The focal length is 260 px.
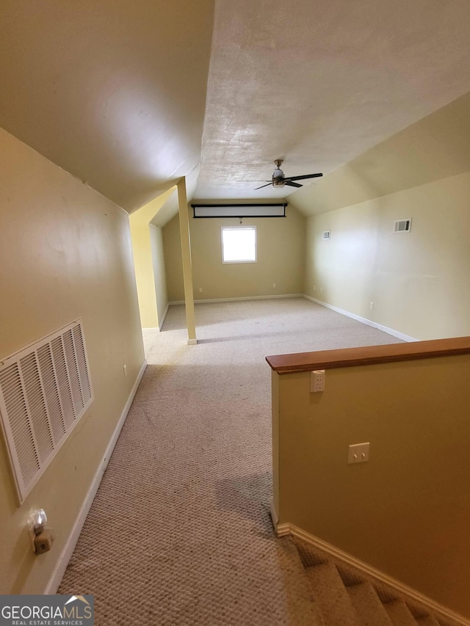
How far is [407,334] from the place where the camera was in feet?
12.5

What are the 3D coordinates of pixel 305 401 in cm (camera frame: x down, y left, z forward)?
(40, -32, 116)

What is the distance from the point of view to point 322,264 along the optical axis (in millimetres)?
6164

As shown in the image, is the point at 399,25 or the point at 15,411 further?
the point at 399,25

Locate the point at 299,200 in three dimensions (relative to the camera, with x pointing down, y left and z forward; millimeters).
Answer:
(-2642, -1511, 6133)

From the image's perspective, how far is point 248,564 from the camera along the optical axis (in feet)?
3.75

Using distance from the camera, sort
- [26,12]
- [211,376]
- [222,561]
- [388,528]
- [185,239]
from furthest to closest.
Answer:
[185,239], [211,376], [388,528], [222,561], [26,12]

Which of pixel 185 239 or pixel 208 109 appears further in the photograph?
pixel 185 239

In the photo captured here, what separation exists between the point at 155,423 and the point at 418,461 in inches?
71.6

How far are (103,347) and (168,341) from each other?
230 centimetres

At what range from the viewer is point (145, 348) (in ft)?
12.7

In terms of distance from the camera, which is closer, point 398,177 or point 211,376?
point 211,376

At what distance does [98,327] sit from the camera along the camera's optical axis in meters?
1.78

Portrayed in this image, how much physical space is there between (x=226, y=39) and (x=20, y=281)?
1.62 m

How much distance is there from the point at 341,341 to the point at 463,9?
3249 mm

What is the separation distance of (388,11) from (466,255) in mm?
2608

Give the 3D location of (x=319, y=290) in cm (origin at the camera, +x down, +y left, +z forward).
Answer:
(-55, -206, 634)

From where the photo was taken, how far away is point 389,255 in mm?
4035

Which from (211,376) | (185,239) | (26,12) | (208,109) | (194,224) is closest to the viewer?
(26,12)

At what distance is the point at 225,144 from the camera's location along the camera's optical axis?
9.77ft

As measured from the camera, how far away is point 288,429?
3.86ft

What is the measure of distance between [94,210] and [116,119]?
2.22 ft

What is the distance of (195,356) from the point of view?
352 centimetres
